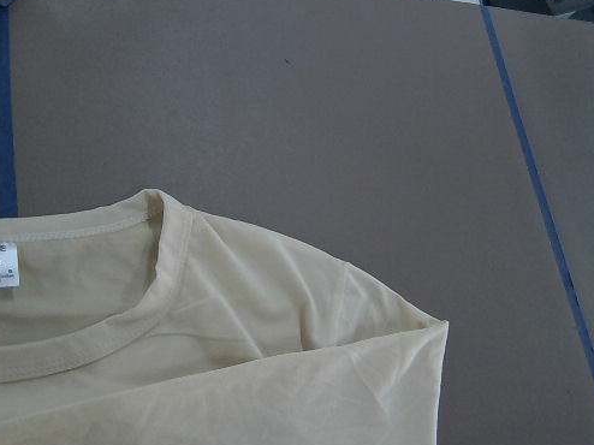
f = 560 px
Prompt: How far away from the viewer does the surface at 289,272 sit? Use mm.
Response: 348 mm from the camera.

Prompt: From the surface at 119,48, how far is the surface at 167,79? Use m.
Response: Around 0.035 m.

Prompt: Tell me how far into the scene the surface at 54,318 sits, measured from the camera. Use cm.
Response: It's about 29.4 cm away.

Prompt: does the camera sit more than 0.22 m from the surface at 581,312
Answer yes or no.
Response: yes

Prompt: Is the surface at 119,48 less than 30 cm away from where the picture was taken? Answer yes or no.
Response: no

